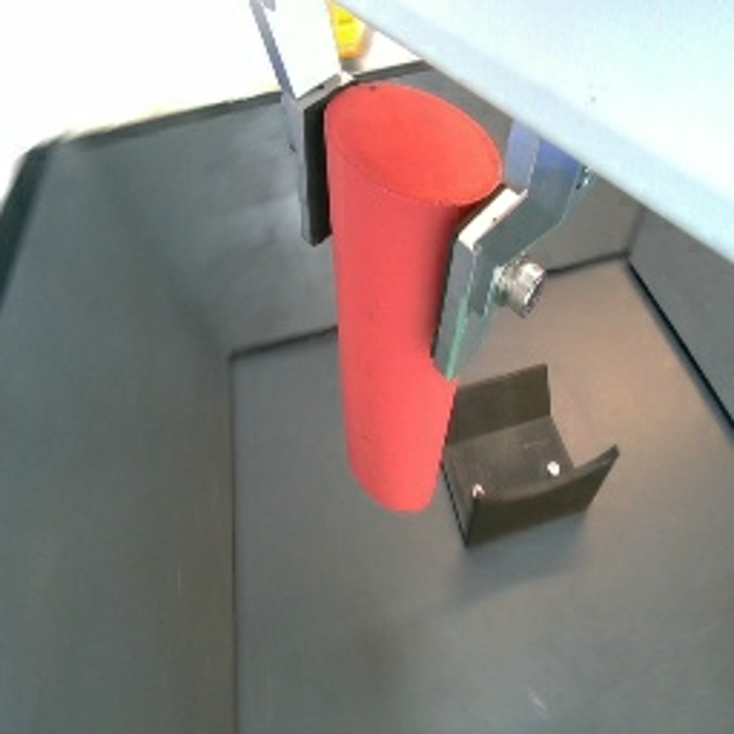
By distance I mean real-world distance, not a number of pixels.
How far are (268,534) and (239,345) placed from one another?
17.7cm

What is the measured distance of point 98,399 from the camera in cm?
37.3

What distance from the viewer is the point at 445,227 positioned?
5.26 inches

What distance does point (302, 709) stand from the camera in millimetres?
350

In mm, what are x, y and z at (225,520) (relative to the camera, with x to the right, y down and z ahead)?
(-124, 105, 416)

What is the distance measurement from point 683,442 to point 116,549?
0.514m

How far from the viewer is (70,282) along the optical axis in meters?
0.401

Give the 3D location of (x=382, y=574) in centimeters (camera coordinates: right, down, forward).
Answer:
(2.2, 13.6, 39.7)

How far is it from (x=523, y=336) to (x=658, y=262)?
195 mm

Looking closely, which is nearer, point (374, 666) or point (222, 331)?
point (374, 666)

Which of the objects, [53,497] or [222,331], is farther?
[222,331]

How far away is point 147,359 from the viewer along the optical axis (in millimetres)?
428

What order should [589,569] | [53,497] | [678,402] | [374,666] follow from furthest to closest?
[678,402] > [589,569] > [374,666] > [53,497]

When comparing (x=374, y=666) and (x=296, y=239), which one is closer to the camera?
(x=374, y=666)

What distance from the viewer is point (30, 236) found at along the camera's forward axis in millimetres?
392

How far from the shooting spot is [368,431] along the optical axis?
0.205 m

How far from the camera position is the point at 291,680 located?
0.361 m

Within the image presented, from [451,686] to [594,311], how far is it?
36.0 centimetres

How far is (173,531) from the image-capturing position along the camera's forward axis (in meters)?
0.372

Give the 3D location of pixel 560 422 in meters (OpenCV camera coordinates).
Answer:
(0.206, 0.040, 0.456)

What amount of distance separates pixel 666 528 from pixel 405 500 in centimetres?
30.7

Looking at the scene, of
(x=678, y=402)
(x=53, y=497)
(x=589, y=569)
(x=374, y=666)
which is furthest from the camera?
(x=678, y=402)

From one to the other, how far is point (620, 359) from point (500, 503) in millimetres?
235
